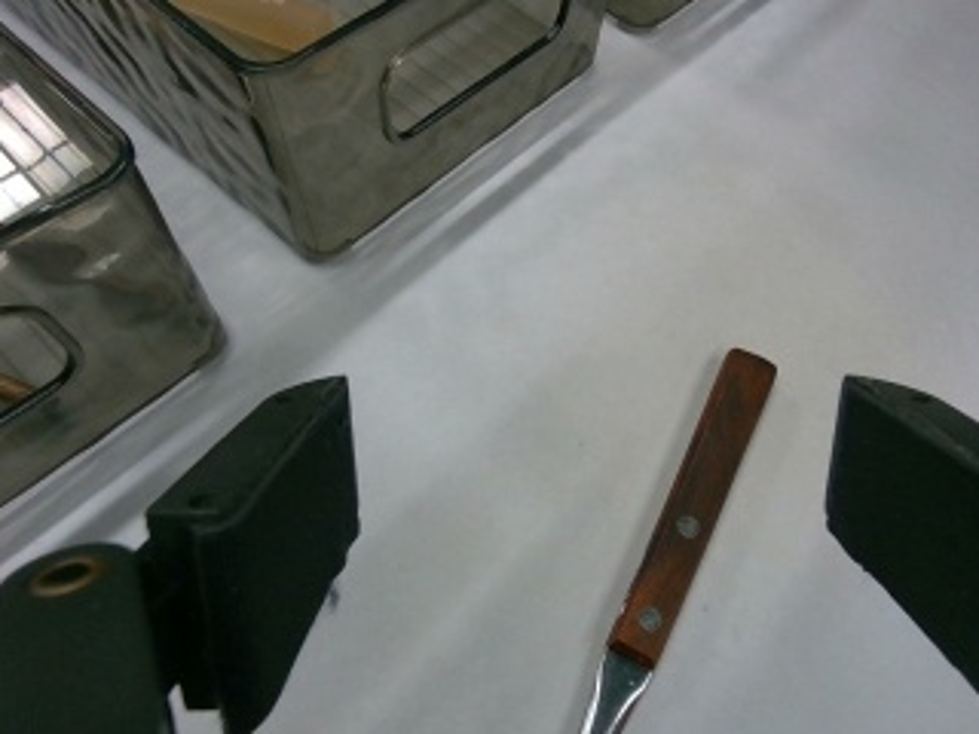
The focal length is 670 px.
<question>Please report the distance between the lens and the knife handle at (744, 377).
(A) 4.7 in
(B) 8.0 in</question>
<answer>B</answer>
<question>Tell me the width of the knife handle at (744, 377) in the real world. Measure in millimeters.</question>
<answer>15 mm.</answer>
